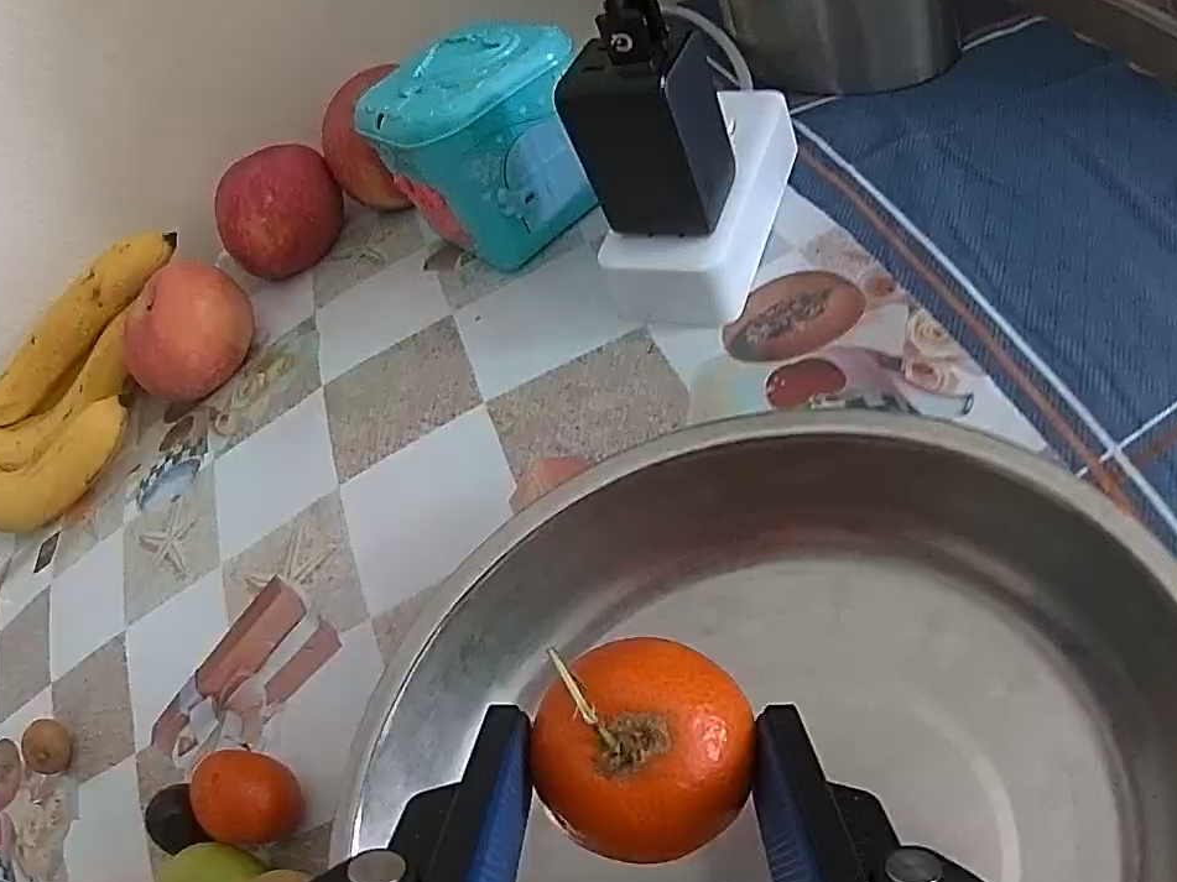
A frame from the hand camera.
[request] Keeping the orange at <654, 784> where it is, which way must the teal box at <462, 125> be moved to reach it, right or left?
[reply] right
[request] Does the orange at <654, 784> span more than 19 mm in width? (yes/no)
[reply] Yes
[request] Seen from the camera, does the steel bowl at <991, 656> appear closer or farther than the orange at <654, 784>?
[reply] farther
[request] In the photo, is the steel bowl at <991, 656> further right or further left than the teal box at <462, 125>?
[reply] right
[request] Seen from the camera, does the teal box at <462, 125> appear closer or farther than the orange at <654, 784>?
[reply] farther
